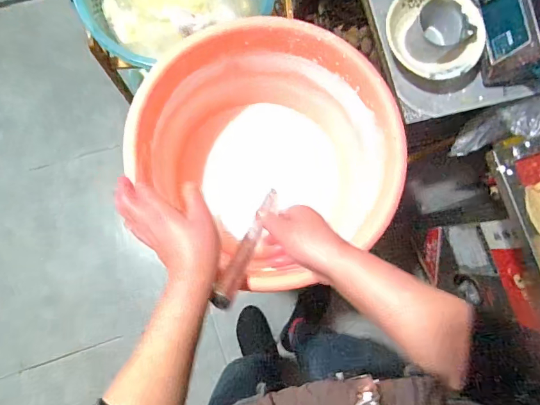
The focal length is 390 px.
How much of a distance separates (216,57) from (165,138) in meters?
0.145

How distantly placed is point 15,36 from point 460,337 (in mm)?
1640

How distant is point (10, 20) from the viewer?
1350mm

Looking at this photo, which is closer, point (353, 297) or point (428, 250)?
point (353, 297)

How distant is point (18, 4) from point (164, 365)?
151.7 centimetres

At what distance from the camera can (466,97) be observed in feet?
2.364

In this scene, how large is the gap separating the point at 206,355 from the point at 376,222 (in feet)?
2.739

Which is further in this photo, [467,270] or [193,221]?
[467,270]

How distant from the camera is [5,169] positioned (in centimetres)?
136.7

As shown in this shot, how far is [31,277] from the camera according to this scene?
53.72 inches

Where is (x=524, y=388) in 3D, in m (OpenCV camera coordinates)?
(0.432, 0.314, 0.657)

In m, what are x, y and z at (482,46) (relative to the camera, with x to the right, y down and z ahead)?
(0.363, -0.267, 0.663)

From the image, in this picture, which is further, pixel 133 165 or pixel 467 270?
pixel 467 270

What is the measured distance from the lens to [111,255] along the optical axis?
138.0cm

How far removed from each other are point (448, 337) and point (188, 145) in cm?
53.2

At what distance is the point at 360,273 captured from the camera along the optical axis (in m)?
0.384

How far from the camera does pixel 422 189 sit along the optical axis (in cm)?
125.7

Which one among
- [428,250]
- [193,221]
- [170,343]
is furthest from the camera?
[428,250]

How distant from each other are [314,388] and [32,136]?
1511mm

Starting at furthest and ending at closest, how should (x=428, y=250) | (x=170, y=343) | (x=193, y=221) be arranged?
1. (x=428, y=250)
2. (x=193, y=221)
3. (x=170, y=343)

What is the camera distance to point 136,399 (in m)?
0.335

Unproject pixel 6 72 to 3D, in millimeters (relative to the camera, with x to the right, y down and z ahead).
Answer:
(-943, -467, 1388)

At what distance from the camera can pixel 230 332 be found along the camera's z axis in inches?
47.05
